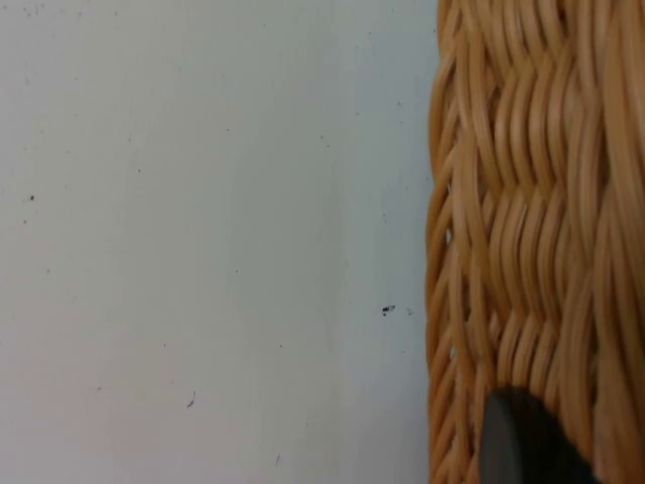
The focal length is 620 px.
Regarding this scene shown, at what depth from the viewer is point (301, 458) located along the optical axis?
24.6cm

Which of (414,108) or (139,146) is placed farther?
(414,108)

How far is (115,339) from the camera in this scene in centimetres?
20.3

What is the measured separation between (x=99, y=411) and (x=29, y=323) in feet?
0.120

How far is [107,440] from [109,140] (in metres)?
0.097

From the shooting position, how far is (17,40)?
18.4 centimetres

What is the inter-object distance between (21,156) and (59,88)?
0.95 inches

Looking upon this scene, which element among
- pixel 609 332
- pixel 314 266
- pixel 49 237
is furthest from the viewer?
pixel 314 266

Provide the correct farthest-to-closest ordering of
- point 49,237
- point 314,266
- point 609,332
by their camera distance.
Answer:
point 314,266
point 49,237
point 609,332

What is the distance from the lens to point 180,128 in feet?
0.697

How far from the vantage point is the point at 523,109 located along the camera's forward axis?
0.111 meters

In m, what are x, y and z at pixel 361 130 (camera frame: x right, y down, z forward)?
(0.014, -0.050, 0.253)

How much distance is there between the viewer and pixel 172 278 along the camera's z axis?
0.213m

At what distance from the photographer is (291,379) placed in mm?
242

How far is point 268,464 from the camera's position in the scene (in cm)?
23.8

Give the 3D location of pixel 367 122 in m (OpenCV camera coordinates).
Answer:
(0.017, -0.054, 0.255)

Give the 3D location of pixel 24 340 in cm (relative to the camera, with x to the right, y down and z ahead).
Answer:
(-9.1, 2.6, 18.8)

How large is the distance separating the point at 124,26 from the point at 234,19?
0.130 ft

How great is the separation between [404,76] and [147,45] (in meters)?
0.110

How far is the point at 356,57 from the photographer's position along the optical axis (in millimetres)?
250

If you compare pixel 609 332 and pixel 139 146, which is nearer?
pixel 609 332

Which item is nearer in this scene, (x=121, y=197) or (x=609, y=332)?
(x=609, y=332)
